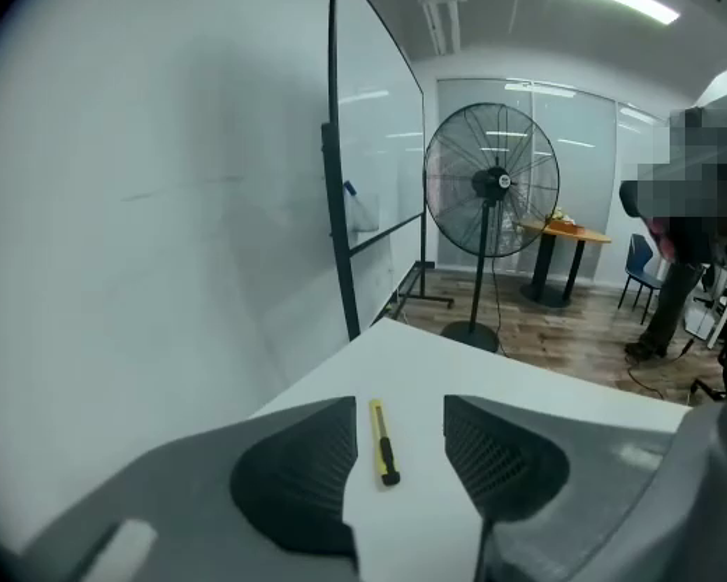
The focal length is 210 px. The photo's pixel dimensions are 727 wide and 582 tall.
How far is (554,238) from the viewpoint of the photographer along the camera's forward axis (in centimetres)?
136.9

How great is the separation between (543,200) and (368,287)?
110.8 cm

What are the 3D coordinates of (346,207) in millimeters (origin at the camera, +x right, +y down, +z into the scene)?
(-46, -205, 505)

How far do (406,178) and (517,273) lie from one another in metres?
1.98

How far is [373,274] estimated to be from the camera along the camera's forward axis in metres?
1.40

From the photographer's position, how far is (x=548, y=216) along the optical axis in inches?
30.64

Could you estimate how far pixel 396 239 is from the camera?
171.9 cm

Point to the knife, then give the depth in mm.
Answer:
[383, 438], 174 mm

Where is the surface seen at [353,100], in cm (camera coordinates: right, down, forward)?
(-4.4, -49.2, 44.1)

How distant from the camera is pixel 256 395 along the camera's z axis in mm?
636

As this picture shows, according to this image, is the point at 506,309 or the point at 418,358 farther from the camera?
the point at 506,309

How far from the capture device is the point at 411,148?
0.98m

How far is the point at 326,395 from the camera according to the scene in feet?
0.82

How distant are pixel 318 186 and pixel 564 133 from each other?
2.53m

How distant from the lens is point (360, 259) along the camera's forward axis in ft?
3.96

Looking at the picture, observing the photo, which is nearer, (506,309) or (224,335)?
(224,335)

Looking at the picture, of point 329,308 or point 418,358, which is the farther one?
point 329,308

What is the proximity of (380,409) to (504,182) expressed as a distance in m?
1.00
